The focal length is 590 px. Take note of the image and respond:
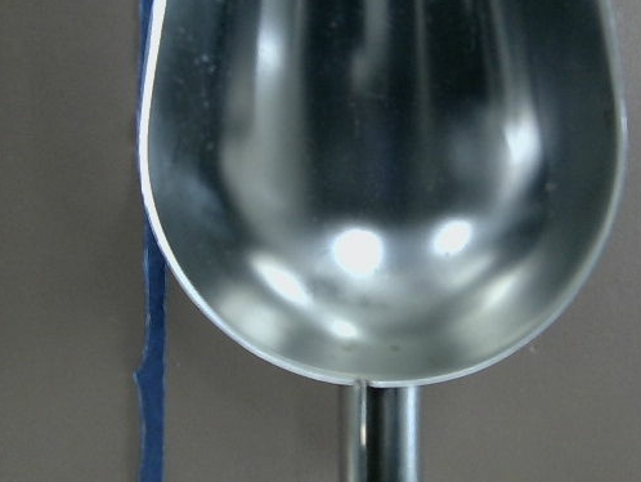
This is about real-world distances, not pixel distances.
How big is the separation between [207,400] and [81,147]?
0.09 m

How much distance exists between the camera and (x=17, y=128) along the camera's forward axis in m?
0.18

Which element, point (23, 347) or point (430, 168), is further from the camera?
point (23, 347)

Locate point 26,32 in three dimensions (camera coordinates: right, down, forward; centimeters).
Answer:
(-8.6, -6.1, 17.4)

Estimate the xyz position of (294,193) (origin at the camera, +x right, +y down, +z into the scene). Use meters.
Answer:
(-0.006, -0.011, 0.144)

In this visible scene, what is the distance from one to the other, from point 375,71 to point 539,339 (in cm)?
10.4

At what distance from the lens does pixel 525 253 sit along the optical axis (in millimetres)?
143

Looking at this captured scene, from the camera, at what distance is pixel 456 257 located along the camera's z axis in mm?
142

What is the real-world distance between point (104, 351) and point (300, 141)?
0.10 metres

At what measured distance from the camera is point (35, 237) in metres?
0.18

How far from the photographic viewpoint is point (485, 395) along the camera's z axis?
0.20m

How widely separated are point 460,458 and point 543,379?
0.04 m

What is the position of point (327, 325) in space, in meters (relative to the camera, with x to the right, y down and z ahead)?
(0.002, 0.019, 0.133)

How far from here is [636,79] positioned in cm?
18.2

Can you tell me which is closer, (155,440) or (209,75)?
(209,75)

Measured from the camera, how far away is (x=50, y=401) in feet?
0.63

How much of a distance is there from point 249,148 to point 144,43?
0.194 ft

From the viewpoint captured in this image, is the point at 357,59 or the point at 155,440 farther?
the point at 155,440

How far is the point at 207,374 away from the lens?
191mm

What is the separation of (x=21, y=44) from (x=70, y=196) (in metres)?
0.05

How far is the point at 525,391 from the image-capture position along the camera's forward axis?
0.20 metres
